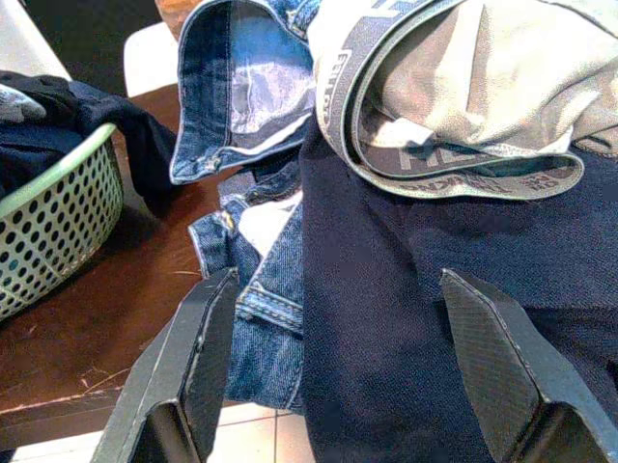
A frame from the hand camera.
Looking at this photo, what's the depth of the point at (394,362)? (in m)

0.14

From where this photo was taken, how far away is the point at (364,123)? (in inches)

6

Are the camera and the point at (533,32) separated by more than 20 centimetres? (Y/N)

N.

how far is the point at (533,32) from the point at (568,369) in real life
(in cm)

12

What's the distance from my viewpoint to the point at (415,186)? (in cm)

15

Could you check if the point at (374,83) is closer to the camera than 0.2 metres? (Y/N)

Y.

